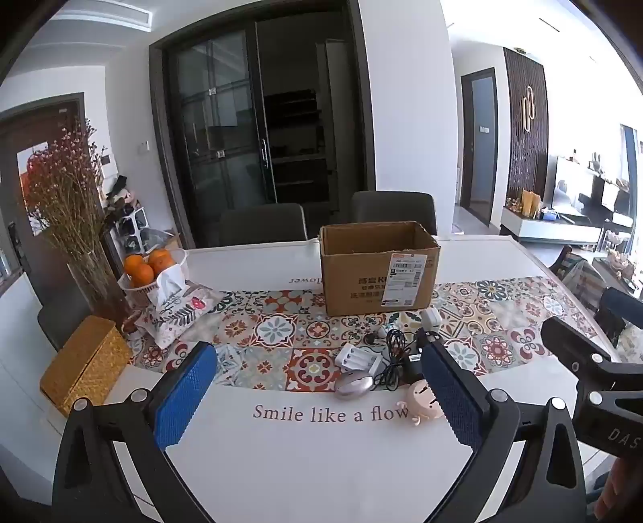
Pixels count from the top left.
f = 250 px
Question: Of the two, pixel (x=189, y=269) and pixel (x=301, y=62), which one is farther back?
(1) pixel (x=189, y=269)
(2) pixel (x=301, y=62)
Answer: (2)

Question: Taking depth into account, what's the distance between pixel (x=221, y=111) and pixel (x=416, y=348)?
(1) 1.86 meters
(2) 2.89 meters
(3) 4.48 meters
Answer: (1)

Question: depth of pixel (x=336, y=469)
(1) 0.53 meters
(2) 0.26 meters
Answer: (2)

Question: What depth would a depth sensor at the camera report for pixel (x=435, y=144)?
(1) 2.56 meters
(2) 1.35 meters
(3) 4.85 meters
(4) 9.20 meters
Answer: (2)

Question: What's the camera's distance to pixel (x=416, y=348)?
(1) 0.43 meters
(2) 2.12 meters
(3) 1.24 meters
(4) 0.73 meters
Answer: (1)

